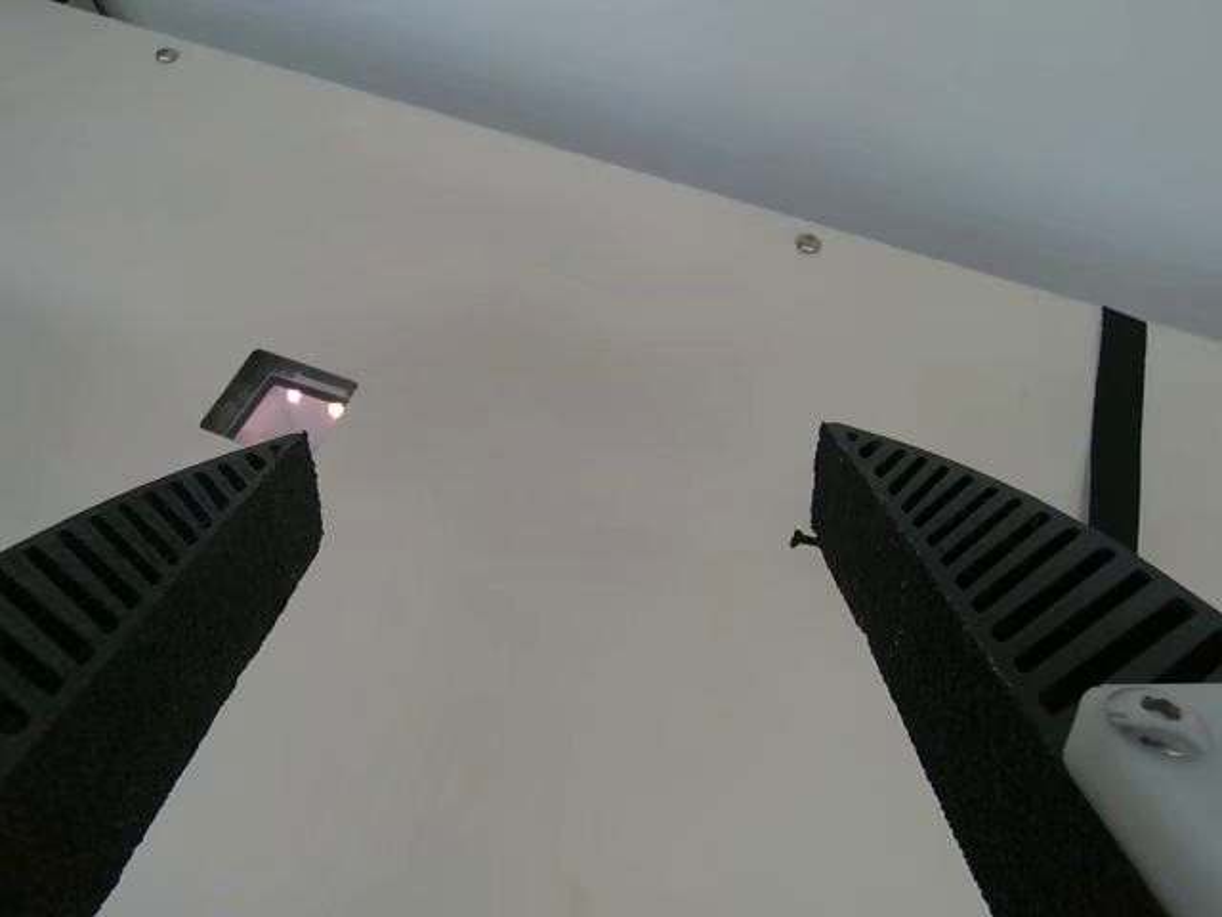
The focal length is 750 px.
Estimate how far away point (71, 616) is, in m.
0.076
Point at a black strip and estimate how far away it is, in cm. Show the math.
Location: (1121, 342)
Edges: (1093, 427), (1141, 429)
Size in pixels = sqrt((1141 - 1093)**2 + (429 - 427)**2) = 48 px
Real size ~ 2.5 cm
Depth = focal length * real size / size in pixels = 750 * 2.5 / 48 = 39.1 cm
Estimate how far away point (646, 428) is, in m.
0.377
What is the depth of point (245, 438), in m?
0.370
